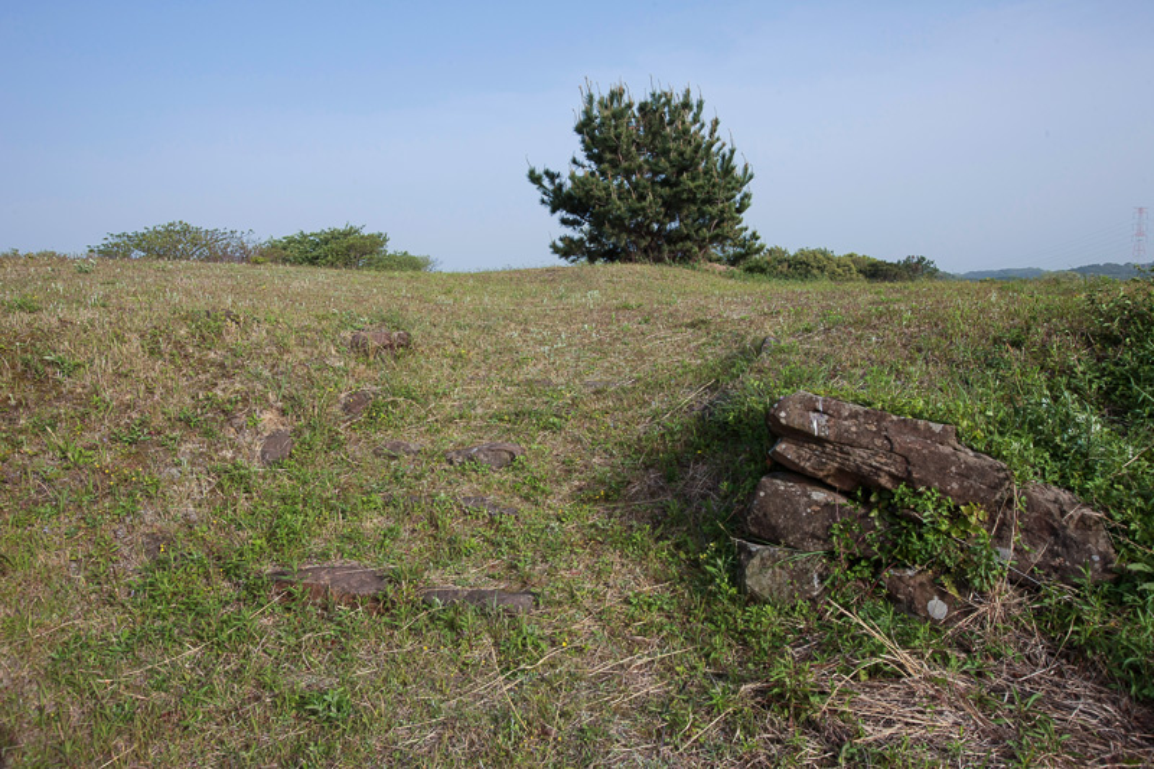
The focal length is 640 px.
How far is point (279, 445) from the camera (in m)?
5.297
